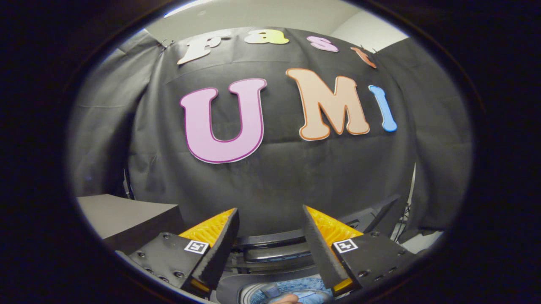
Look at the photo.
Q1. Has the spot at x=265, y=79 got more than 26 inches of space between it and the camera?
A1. no

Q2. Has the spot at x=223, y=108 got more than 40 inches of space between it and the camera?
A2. no

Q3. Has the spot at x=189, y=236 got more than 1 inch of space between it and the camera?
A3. yes

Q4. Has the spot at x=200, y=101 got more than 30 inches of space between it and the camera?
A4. no

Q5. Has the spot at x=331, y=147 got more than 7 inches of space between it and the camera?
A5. yes

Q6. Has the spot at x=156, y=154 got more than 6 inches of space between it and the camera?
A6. yes

